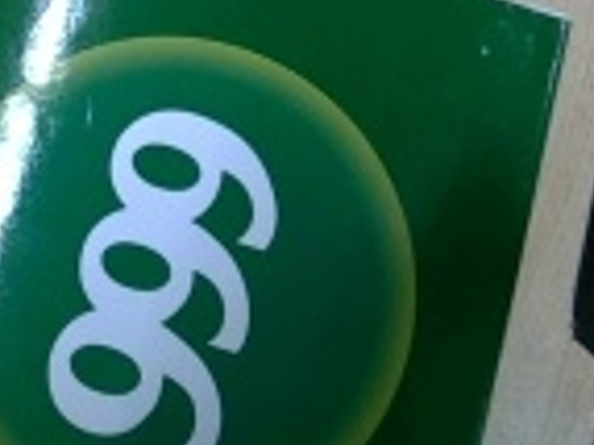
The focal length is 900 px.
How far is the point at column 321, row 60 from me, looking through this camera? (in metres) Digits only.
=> 0.107
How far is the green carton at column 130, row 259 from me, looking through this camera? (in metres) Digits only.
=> 0.100
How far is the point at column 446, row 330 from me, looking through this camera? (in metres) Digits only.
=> 0.108
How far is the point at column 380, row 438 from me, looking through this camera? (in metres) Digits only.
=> 0.105
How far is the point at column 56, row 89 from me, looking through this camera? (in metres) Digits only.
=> 0.100
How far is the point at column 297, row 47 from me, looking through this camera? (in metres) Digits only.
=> 0.106
